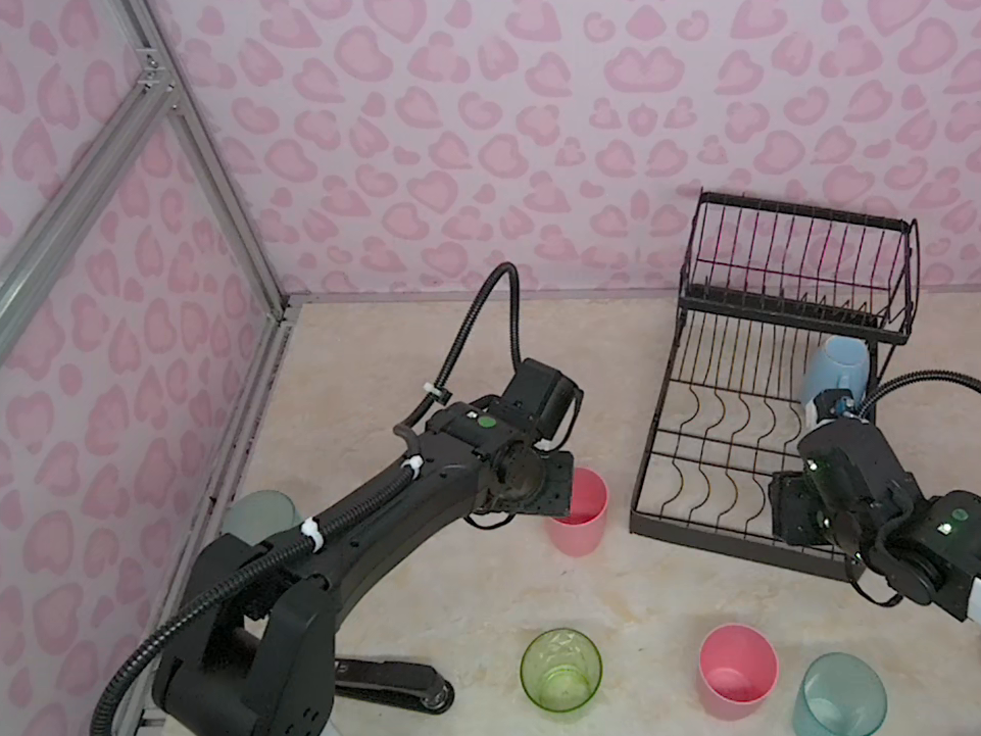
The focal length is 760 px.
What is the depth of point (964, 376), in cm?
67.9
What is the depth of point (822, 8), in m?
0.93
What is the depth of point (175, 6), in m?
0.91
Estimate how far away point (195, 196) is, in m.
1.05
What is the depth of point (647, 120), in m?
1.04
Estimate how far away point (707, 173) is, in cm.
109.5
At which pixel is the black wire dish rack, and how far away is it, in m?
(794, 314), 0.870 m
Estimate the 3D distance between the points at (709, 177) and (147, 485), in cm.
84.5
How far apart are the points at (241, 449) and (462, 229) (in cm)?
45.0
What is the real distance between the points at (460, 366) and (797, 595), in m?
0.50
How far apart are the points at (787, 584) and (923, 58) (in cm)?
68.0
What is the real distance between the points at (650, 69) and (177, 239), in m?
0.66
